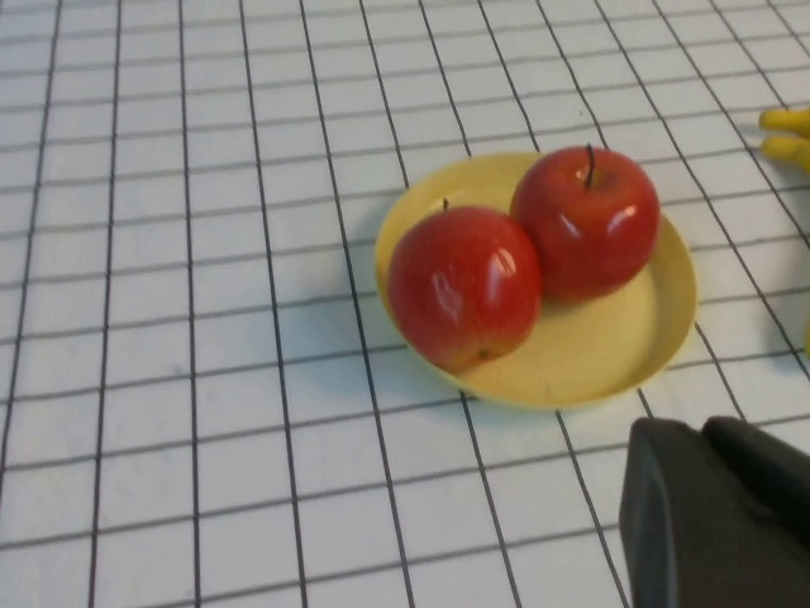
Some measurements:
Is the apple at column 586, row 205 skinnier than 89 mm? Yes.
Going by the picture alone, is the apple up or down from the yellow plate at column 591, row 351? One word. Up.
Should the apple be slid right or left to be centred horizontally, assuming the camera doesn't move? Left.
